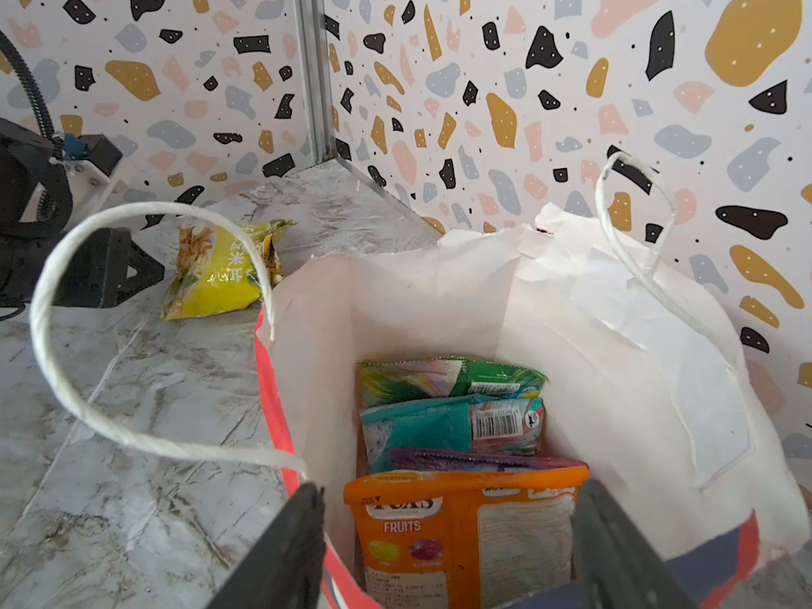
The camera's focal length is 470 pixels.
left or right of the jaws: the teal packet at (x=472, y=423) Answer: right
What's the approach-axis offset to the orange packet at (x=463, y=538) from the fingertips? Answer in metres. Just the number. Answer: 0.099
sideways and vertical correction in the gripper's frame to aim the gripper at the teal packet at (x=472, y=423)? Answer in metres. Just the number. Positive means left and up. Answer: (-0.013, -0.165)
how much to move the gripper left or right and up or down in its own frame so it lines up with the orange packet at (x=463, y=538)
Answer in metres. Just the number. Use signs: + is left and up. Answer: (-0.005, -0.164)
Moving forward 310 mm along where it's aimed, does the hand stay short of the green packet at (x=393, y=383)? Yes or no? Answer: no
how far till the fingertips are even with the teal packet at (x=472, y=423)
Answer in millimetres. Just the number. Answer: 177
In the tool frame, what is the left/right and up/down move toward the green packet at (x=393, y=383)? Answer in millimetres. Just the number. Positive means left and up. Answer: (+42, -141)
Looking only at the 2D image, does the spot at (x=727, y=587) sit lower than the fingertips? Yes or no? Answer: yes
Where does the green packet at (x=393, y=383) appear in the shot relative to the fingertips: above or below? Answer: above
